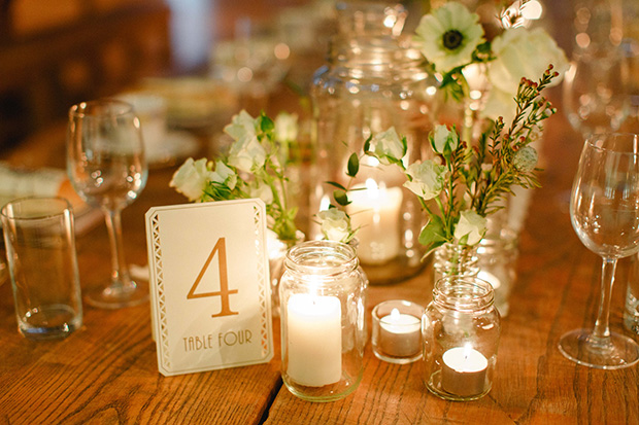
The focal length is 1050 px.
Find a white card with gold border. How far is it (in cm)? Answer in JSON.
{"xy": [209, 285], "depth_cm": 85.6}
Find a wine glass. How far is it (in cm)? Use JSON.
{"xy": [108, 183], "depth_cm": 98.6}
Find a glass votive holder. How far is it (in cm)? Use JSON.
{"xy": [323, 321], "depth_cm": 81.6}
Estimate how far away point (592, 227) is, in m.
0.841
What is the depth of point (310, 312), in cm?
81.6
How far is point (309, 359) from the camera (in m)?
0.824
